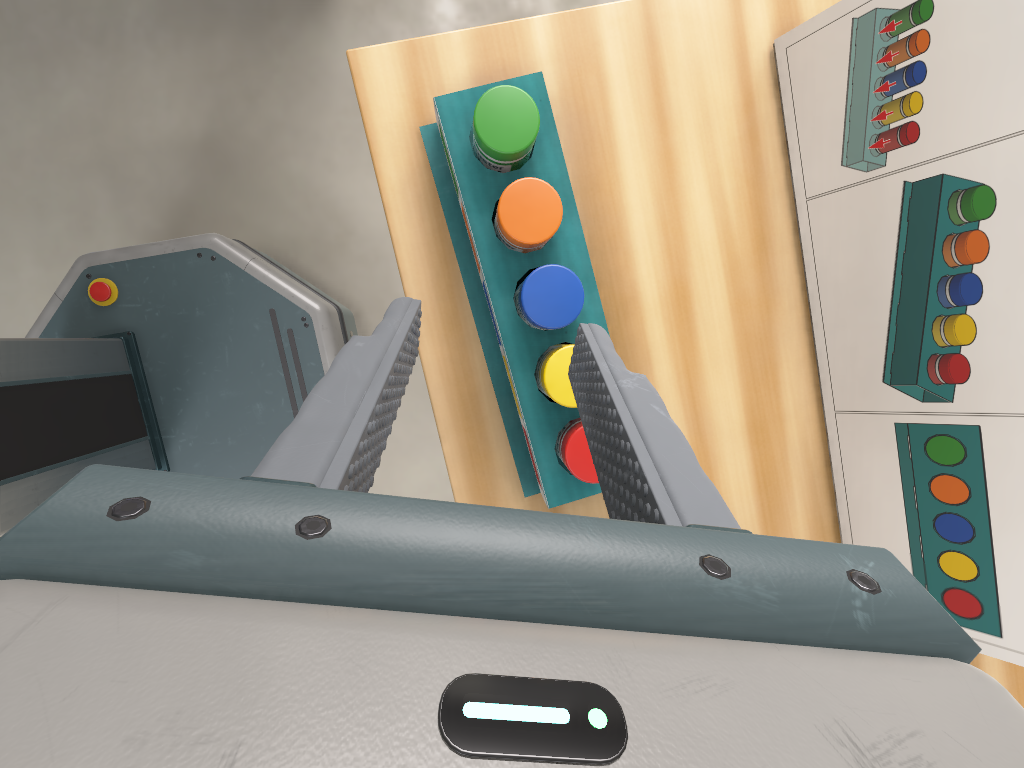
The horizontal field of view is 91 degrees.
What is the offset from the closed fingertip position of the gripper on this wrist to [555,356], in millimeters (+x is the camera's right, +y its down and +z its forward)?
(31, 3, 86)

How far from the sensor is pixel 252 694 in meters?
0.049

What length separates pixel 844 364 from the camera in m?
0.352

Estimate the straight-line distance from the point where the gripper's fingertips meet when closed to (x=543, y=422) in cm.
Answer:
12.3

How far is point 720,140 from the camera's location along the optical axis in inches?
13.82

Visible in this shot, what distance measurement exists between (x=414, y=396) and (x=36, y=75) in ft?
3.386

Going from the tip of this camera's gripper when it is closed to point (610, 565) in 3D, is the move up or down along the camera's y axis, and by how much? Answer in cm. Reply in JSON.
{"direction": "down", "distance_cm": 4.5}

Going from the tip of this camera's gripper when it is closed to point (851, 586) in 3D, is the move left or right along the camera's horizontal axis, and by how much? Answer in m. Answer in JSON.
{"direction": "right", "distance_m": 0.057}

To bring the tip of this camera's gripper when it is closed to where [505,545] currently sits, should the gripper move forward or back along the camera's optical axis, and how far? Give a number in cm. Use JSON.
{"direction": "back", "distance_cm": 13.5}

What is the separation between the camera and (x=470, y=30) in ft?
1.081

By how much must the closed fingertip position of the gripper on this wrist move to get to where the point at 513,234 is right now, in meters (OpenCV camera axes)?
(0.007, -0.066, 0.077)

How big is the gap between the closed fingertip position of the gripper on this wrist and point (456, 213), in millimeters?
164

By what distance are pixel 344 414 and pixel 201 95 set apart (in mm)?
1324

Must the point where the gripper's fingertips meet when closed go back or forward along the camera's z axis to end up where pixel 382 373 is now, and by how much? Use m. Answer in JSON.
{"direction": "back", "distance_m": 0.069}

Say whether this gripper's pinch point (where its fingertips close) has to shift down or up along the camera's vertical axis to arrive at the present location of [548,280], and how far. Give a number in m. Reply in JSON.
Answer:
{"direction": "up", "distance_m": 0.041}

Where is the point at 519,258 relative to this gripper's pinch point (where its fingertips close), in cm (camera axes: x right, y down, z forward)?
(1.1, -5.8, 10.2)

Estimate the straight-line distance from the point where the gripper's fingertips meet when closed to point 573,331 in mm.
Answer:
119

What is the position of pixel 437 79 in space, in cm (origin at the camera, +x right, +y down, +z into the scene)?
(-4.9, -19.9, 33.0)

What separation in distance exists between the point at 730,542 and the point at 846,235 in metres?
0.338

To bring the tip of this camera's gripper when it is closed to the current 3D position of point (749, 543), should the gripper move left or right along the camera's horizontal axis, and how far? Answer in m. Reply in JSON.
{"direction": "right", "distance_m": 0.044}
